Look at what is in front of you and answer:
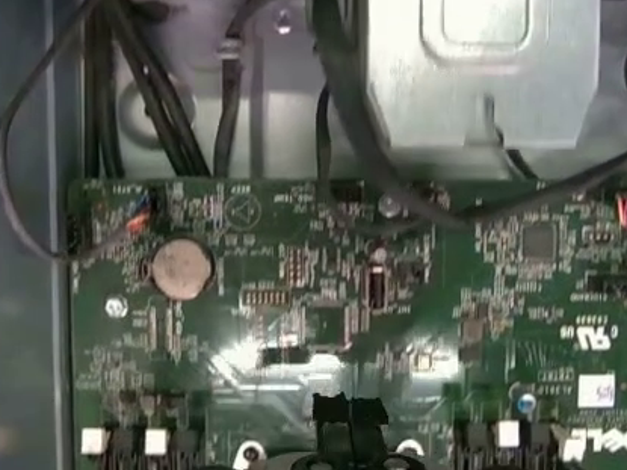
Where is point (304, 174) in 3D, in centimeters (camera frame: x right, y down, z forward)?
(-0.3, -2.3, 22.1)

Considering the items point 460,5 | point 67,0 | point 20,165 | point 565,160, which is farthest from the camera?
point 565,160

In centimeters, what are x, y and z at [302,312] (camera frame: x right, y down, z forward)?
(-0.4, 2.7, 21.3)

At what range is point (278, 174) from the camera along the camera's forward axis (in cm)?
22.1

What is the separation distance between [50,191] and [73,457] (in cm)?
9.5

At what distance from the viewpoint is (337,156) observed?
0.218m

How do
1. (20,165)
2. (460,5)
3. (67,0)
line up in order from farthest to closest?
(67,0), (20,165), (460,5)

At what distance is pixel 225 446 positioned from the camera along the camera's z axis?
0.718ft

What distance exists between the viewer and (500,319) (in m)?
0.214

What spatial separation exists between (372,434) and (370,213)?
3.48 inches

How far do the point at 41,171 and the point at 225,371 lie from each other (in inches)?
3.64

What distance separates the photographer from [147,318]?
21.3 centimetres

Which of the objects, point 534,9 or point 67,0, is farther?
point 67,0

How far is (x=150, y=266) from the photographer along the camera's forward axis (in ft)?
0.669

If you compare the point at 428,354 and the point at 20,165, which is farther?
the point at 428,354

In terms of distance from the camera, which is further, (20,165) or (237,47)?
(237,47)

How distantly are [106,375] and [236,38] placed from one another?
12.9 centimetres

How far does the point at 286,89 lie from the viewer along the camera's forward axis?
0.217 m

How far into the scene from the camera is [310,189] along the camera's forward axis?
0.208 m

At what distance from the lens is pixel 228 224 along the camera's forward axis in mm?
209

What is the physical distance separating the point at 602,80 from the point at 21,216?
0.206 metres

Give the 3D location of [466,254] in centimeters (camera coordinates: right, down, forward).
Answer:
(5.4, 0.7, 21.1)

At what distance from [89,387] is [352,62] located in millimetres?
154
